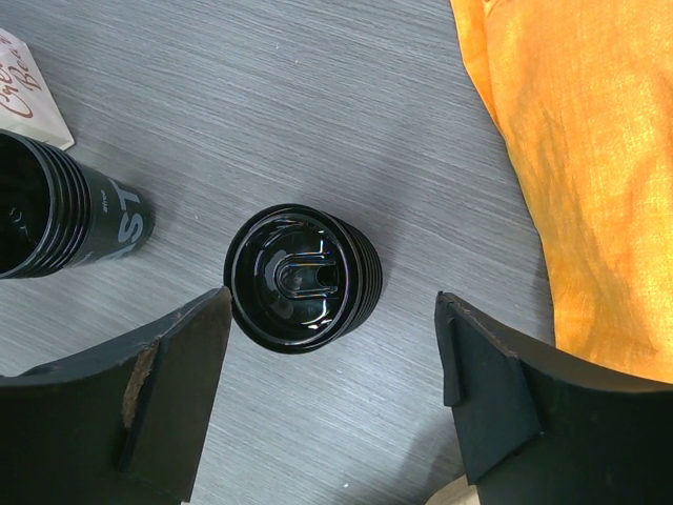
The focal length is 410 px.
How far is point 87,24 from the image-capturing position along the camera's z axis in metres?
0.37

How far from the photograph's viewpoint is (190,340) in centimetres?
10.9

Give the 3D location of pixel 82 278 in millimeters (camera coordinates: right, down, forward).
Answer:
(-228, 23, 365)

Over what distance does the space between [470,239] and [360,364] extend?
131mm

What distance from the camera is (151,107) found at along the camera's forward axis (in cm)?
35.8

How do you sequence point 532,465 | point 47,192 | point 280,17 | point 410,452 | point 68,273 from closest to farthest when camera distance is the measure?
point 532,465 < point 47,192 < point 410,452 < point 280,17 < point 68,273

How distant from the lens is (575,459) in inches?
2.53

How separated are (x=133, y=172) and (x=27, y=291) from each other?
0.489ft

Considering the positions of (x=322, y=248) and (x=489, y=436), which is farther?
(x=322, y=248)

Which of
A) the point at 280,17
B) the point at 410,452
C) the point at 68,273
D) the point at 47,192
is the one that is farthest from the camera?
the point at 68,273

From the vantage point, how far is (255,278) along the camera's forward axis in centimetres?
27.2

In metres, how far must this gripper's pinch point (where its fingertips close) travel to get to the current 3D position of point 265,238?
0.12

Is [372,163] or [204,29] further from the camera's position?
[204,29]

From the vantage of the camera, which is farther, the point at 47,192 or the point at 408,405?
the point at 408,405

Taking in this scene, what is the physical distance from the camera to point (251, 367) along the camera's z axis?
0.34m

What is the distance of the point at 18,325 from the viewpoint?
1.223ft

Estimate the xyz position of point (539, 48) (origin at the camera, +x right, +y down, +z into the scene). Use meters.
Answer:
(0.117, -0.118, 0.236)

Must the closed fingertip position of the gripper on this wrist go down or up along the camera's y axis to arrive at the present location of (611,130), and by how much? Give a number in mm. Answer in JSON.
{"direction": "up", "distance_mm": 79}

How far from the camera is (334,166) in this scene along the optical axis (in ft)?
1.10

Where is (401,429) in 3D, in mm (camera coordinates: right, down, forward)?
(50, 140, 323)

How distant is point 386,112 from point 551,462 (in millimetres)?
298

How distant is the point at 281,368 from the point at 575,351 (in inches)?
8.51

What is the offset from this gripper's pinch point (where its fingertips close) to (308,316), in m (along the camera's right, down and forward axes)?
(-0.015, 0.022, 0.106)

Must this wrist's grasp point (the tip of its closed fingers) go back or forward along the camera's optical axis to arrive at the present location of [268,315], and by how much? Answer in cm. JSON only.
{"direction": "forward", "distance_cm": 12.1}

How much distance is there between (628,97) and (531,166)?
0.241 ft

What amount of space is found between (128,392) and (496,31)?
0.29 m

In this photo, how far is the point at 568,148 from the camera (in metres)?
0.23
